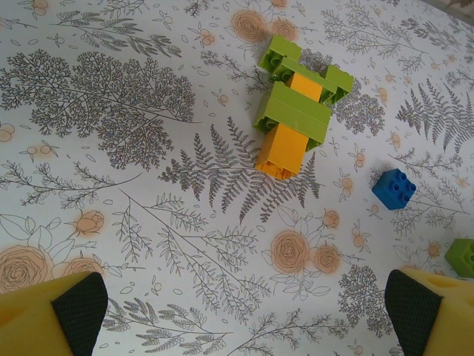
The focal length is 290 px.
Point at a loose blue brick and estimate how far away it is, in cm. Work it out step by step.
Pixel: (393, 188)
Endpoints: (381, 176), (407, 202)
Apparent span = √((407 - 381)² + (202 - 176)²) = 37 px
Actual span ≈ 3.8 cm
Depth = focal length × actual span / apparent span = 290 × 3.8 / 37 = 29.8 cm
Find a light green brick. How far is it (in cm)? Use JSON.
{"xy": [463, 256], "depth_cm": 31.4}
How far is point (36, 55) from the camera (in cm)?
23.8
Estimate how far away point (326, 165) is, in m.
0.304
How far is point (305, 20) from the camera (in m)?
0.336
